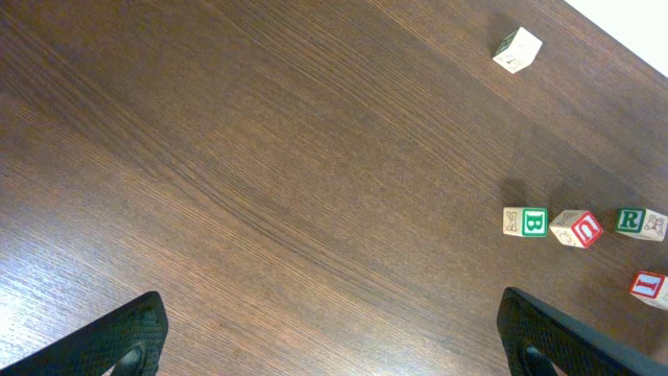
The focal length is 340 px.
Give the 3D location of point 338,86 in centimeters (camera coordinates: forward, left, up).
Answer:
(35.5, -0.4, 10.8)

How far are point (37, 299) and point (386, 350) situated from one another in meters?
0.337

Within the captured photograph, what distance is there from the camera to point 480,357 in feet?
1.213

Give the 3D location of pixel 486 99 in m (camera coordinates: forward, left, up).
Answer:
(0.381, -0.172, 0.100)

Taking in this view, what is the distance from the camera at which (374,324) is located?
1.158 ft

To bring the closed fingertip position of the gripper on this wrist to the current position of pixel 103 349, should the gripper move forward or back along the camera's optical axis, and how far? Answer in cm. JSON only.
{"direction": "back", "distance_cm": 2.5}

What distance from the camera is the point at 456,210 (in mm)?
371

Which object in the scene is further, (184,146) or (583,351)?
(184,146)

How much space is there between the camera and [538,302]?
8.1cm

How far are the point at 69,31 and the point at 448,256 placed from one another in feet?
1.440

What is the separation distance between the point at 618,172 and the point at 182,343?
52.3cm

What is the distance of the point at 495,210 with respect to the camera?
378 millimetres

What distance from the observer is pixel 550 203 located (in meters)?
0.389

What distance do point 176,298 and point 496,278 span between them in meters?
0.336

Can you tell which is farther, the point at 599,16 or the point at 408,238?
the point at 599,16

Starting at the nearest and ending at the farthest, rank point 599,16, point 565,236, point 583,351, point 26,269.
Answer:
1. point 583,351
2. point 26,269
3. point 565,236
4. point 599,16

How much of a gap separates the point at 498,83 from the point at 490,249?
0.617ft

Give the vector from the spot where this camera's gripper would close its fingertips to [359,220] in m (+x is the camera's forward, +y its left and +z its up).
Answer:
(0.259, -0.027, 0.000)

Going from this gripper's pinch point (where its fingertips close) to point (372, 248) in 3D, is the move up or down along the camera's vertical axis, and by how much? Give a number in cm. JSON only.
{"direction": "down", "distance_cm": 2.8}

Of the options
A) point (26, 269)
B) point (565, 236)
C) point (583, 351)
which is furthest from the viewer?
point (565, 236)

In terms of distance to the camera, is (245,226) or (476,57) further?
(476,57)

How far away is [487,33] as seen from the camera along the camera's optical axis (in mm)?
384

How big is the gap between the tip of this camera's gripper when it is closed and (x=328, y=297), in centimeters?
26.3

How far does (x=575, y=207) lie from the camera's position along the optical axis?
394mm

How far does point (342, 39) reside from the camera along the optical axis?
1.174 ft

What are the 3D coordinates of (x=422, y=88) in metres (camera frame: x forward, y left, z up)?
(0.369, -0.096, 0.110)

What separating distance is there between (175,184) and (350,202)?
17.3 cm
